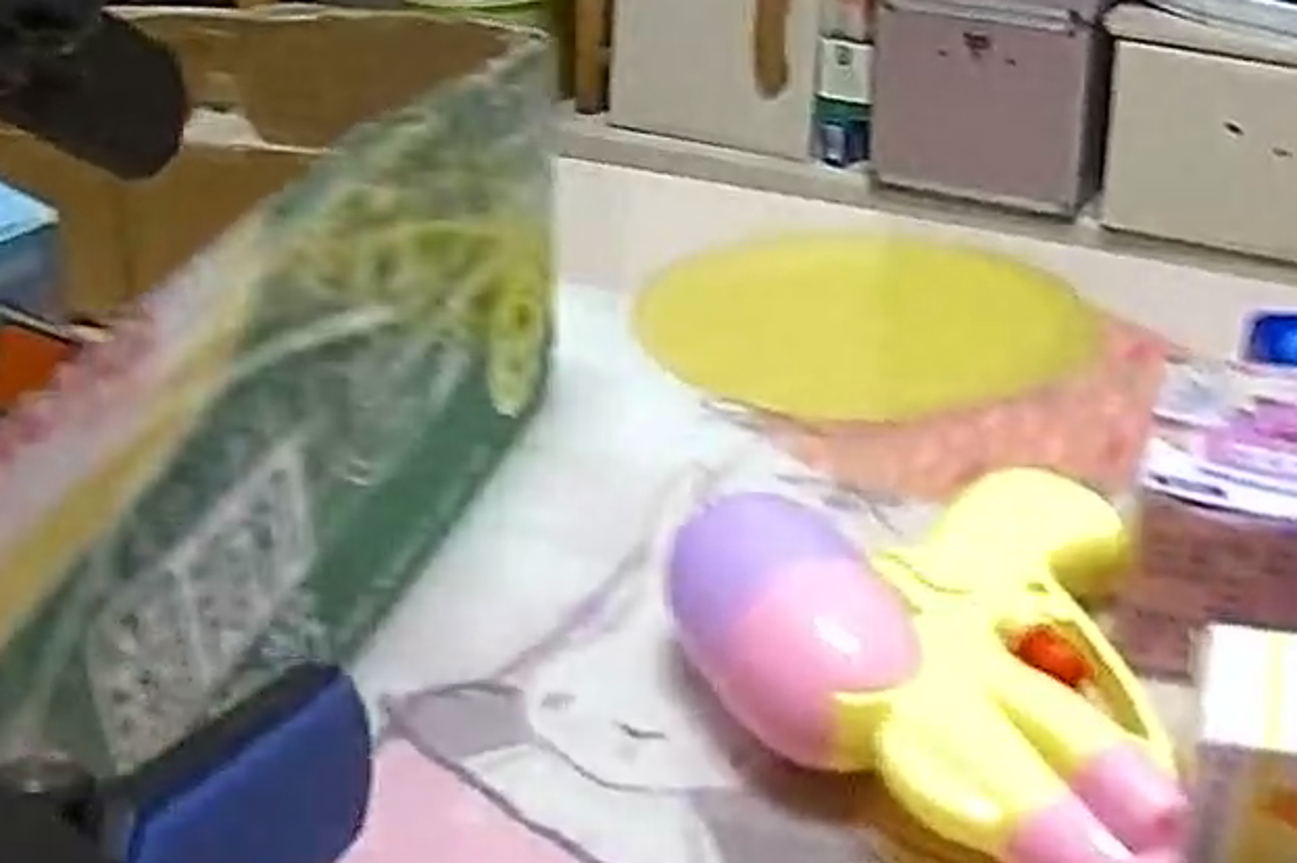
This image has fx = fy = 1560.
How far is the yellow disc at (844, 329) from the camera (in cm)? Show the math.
True span ≈ 12.7 cm
Opposite edges: (634, 329), (1099, 329)
Apparent span = 1099 - 634 = 465 px
Distance = focal length * true span / apparent span = 1560 * 12.7 / 465 = 42.6 cm
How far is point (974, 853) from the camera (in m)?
0.241
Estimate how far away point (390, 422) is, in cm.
28.5
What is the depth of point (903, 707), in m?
0.239
